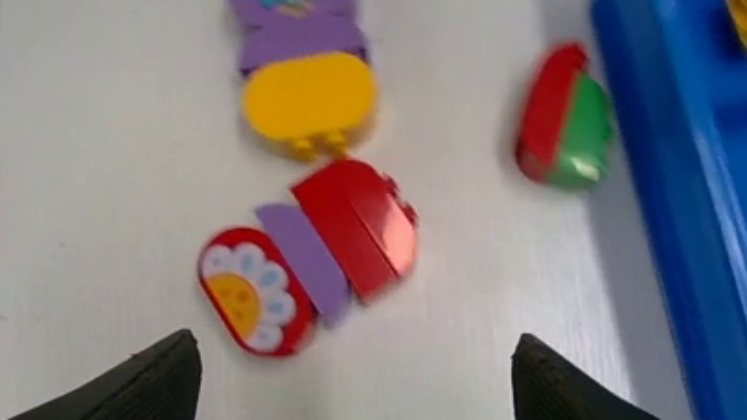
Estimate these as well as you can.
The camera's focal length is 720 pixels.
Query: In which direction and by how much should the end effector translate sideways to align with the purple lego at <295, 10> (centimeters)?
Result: 3.8cm to the left
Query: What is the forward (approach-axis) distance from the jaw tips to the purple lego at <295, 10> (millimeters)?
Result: 235mm
